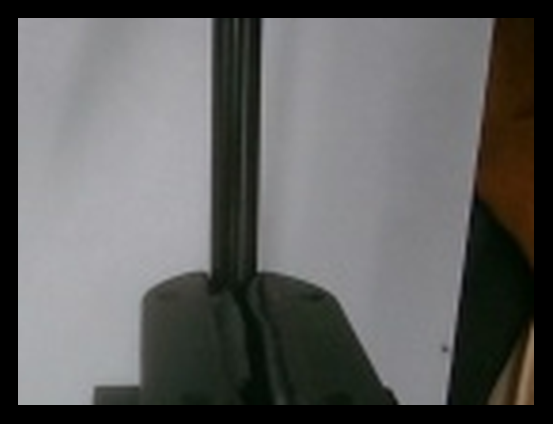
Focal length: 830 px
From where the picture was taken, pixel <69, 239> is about 20.3 centimeters away.
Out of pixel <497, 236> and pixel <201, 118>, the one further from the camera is pixel <497, 236>.
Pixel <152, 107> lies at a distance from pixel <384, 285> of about 7.9 centimeters.
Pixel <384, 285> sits 22.2 centimeters from the camera.
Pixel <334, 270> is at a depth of 22.0 centimeters.
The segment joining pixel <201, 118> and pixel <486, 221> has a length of 12.4 centimeters.
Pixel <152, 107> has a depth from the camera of 22.7 centimeters.
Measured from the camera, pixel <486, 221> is 30.5 centimeters away.
